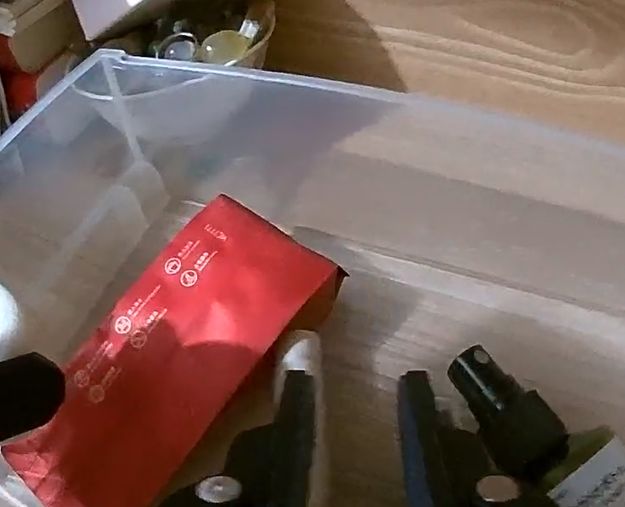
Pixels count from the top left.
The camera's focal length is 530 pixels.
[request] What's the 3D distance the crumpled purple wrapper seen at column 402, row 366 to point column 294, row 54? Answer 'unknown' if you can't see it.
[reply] unknown
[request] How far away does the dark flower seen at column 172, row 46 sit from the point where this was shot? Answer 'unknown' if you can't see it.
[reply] unknown
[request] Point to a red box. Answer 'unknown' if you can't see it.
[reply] column 189, row 359
